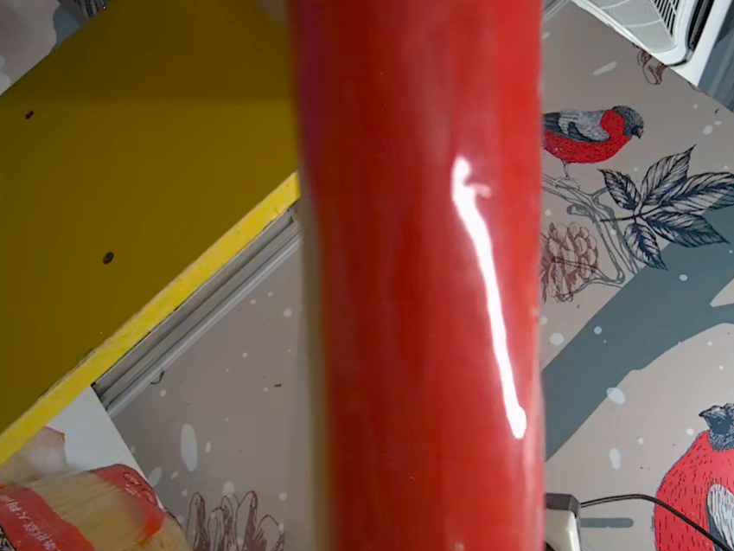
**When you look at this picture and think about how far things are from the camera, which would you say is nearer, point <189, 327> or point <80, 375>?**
point <80, 375>

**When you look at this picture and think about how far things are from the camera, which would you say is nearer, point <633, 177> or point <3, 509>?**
point <3, 509>

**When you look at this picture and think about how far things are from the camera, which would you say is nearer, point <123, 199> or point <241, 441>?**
point <123, 199>

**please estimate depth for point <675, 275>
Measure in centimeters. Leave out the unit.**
76.2

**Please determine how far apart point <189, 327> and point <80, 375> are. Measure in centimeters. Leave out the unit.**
69.7

